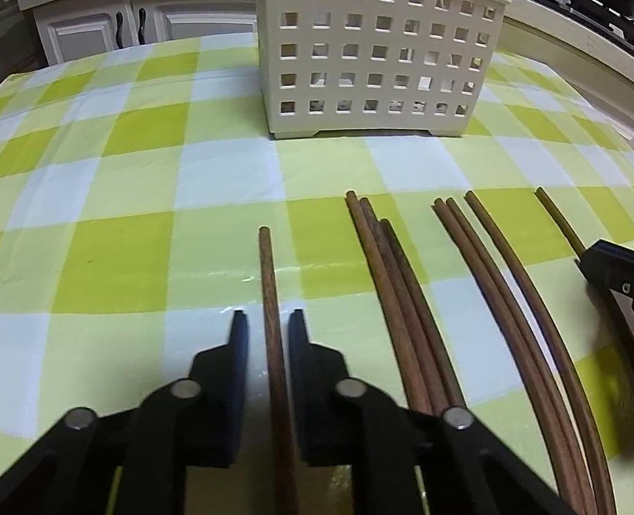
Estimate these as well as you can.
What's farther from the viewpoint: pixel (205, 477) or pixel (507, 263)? Pixel (507, 263).
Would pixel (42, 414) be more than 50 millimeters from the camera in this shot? Yes.
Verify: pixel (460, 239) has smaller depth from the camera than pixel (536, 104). Yes.
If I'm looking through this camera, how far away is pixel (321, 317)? 139 millimeters.
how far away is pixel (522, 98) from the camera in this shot 303 millimeters.
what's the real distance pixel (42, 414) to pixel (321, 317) 122 millimeters.
